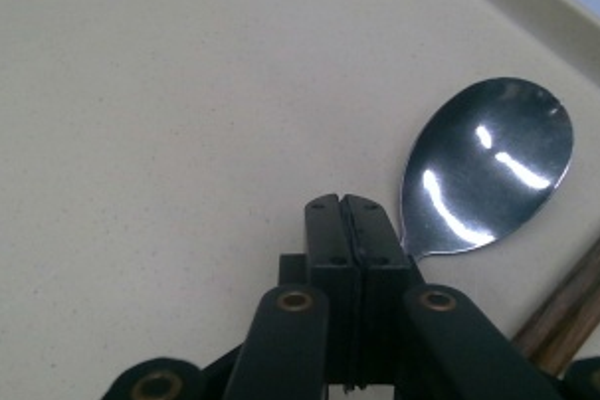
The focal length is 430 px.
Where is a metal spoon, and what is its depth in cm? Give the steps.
Pixel: (490, 169)
Edge pixels: (429, 122), (528, 221)
Size in pixels = √((528 - 429)² + (221 - 122)²) = 140 px
Physical size ≈ 3.7 cm
Depth = focal length × physical size / size in pixels = 430 × 3.7 / 140 = 11.4 cm
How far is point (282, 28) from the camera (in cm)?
14.2
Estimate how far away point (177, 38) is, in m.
0.142
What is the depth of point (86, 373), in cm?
10.3
